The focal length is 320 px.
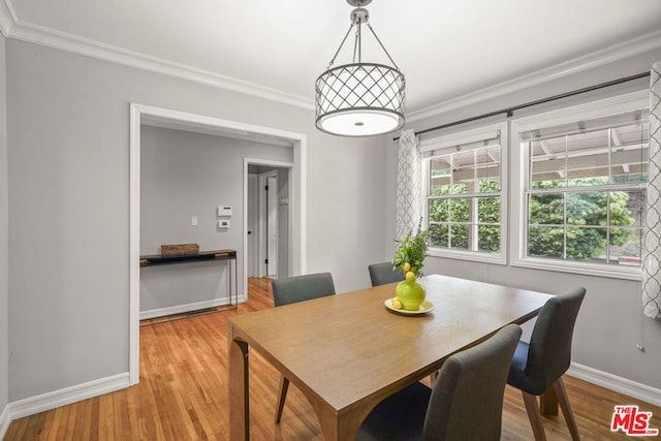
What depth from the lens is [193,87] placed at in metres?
2.64

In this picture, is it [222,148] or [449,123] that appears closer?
[449,123]

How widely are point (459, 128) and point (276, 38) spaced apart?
208 cm

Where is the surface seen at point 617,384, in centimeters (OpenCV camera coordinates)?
(209, 120, 229)

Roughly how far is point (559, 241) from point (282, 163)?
11.8 ft

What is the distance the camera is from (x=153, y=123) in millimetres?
3777

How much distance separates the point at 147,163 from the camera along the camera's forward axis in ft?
12.6

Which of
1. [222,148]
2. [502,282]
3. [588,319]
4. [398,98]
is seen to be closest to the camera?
[398,98]

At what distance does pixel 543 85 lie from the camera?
268 cm

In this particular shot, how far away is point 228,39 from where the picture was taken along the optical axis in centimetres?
216

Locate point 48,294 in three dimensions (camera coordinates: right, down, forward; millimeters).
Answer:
(-1870, 492, 2086)

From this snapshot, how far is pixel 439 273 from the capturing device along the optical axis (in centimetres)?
346

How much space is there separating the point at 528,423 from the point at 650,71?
8.02 feet

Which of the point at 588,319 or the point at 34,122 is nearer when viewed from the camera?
the point at 34,122

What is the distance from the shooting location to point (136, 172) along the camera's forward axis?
2.38 metres

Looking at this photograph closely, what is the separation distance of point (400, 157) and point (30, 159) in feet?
10.5

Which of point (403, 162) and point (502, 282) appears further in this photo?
point (403, 162)

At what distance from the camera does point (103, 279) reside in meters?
2.28

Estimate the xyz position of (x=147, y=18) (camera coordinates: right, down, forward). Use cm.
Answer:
(-112, -124, 193)

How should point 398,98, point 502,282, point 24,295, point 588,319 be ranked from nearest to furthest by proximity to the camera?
point 398,98 < point 24,295 < point 588,319 < point 502,282

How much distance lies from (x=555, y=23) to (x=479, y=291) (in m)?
1.78

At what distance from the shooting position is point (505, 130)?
2908mm

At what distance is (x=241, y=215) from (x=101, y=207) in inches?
90.8
